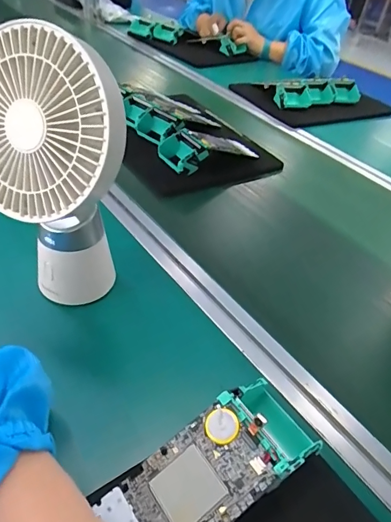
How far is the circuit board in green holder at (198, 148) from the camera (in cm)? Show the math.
Endpoints: (158, 145), (258, 157)
Real size ≈ 16.8 cm
Apparent size = √((258 - 158)² + (157 - 145)²) = 101 px
Focal length ≈ 410 px
Distance from the camera = focal length × real size / apparent size = 410 × 16.8 / 101 = 68.2 cm
